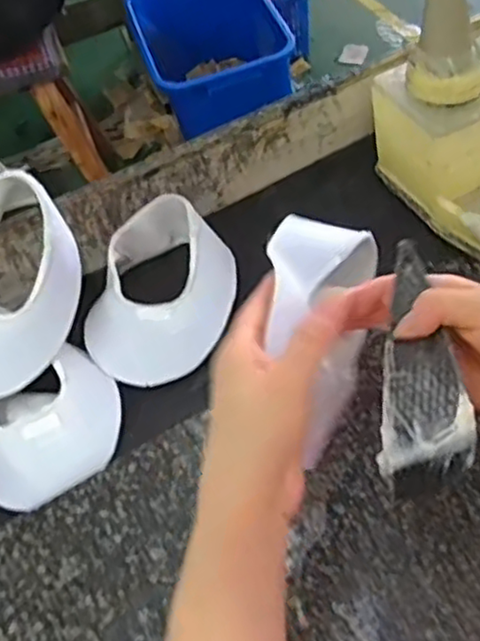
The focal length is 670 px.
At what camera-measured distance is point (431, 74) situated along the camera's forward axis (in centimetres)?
53.5

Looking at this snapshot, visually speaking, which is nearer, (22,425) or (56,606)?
(56,606)

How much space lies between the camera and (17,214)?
61.1 cm

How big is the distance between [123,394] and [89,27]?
166.8 centimetres

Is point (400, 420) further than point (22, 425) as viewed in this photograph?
No

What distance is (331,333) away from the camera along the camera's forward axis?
34.7 centimetres

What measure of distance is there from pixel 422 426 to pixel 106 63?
6.209ft

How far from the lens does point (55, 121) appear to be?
1370 mm

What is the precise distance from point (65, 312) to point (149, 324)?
0.225ft

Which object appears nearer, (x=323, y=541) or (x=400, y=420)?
(x=400, y=420)

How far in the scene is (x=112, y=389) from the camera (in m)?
0.60

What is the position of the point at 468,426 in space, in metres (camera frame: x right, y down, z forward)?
(0.122, 0.056, 0.356)

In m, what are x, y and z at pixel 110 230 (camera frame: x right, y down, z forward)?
(-0.120, -0.088, 0.658)

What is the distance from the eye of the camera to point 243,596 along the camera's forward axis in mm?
327

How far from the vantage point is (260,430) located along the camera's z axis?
0.34 meters

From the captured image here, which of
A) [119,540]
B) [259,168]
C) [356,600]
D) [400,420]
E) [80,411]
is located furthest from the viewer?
[259,168]

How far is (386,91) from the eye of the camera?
1.912ft

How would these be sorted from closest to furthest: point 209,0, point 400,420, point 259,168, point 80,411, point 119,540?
1. point 400,420
2. point 119,540
3. point 80,411
4. point 259,168
5. point 209,0

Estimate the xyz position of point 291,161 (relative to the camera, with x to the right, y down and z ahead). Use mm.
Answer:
(55, -170, 703)

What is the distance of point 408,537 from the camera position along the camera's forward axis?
483mm

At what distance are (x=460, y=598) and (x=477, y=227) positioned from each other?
28.7 centimetres

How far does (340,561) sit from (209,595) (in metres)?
0.18

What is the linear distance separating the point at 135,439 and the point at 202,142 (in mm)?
269
